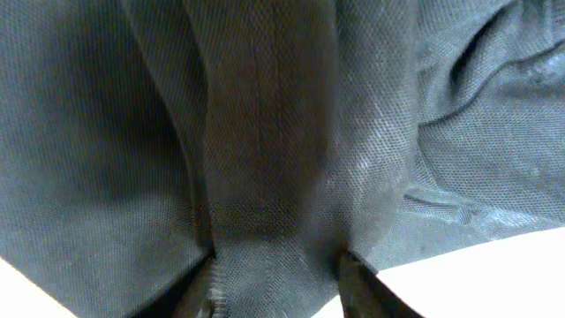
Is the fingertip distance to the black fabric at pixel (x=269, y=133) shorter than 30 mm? nope
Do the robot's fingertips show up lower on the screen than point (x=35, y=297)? nope
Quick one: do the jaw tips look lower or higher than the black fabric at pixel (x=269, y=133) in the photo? lower
